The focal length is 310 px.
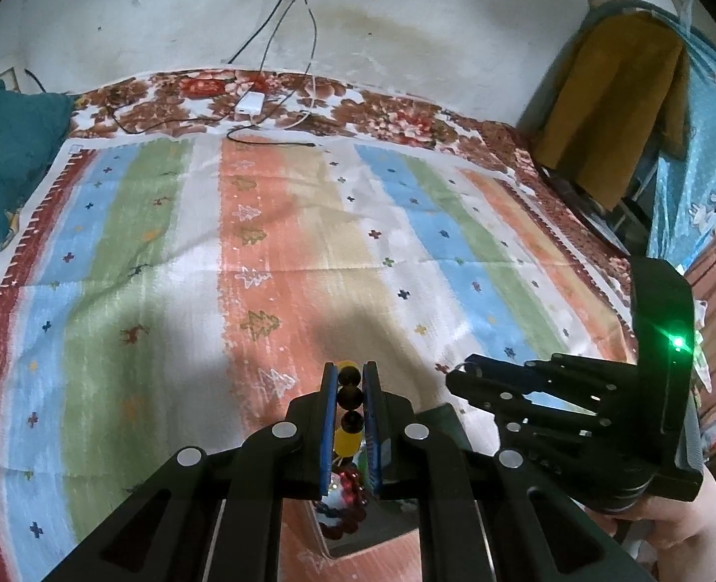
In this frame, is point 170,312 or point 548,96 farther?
point 548,96

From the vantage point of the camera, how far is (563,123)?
0.898 m

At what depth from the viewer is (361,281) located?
398mm

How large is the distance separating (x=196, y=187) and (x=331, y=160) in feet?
0.952

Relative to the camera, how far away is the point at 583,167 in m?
0.895

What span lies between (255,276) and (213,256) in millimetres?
59

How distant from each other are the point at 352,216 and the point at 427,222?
143 mm

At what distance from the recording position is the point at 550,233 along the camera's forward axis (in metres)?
0.776

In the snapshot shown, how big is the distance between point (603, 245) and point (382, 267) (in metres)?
0.981

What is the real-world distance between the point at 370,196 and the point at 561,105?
1032 mm

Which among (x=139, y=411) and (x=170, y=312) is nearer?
(x=139, y=411)

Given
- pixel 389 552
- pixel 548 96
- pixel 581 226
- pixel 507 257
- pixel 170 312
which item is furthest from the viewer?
pixel 548 96

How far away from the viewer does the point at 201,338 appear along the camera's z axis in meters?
0.277

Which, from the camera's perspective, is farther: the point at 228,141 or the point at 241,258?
the point at 228,141

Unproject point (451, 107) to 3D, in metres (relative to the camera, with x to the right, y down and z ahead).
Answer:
(0.380, -0.738, 1.034)

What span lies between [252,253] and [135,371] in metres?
0.204

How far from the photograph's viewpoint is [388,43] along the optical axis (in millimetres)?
772

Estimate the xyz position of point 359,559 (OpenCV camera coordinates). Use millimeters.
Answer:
(3, 221, 180)

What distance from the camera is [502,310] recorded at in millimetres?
452

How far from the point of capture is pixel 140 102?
536mm

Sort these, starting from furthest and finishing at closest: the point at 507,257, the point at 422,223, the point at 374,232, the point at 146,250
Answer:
the point at 507,257
the point at 422,223
the point at 374,232
the point at 146,250

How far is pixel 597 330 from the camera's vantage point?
519 mm

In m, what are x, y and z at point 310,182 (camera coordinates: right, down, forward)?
(-0.085, -0.196, 0.524)
